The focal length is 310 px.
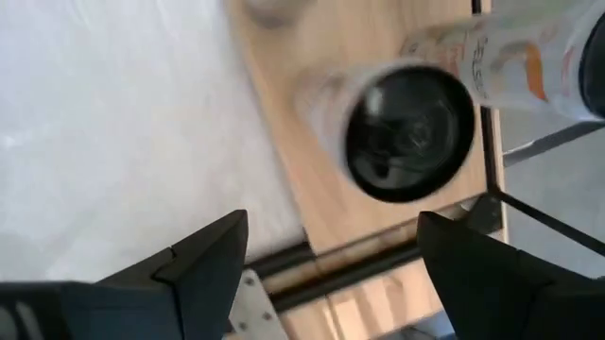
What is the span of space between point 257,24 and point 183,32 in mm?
59

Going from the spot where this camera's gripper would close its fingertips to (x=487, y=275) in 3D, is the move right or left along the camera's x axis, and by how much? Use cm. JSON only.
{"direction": "right", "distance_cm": 3.2}

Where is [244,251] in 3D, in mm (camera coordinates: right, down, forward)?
(-20, 27, 101)

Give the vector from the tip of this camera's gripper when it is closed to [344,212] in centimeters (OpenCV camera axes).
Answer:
(2.9, 2.2, 19.9)

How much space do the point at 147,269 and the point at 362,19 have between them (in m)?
0.249

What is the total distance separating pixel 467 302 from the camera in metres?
0.079

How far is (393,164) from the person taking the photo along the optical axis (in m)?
0.120

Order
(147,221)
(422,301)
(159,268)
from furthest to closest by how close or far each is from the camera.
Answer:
(422,301) > (147,221) > (159,268)

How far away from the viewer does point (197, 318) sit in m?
0.069

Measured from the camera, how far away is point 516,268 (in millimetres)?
65

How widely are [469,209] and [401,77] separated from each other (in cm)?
31.2

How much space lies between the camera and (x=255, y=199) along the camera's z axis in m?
0.300

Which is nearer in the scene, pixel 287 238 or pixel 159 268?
pixel 159 268

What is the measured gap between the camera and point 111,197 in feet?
0.900

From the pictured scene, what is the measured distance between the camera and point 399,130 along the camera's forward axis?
0.115 metres

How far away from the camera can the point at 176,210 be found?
288 mm

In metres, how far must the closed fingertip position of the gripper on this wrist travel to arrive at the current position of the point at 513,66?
0.126

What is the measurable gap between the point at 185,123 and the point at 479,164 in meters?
0.289

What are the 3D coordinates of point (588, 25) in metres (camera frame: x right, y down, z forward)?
(0.113, -0.058, 0.122)

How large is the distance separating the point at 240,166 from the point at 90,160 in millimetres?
127

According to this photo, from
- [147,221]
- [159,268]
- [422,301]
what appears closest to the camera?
[159,268]

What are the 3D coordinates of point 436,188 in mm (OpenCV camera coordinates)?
(54, 7, 127)

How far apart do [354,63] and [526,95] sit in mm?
140

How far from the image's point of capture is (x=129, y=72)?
0.244 metres

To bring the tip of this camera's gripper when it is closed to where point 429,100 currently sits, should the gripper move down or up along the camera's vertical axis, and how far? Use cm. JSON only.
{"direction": "up", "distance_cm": 4.5}

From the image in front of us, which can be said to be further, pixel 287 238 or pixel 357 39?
pixel 287 238
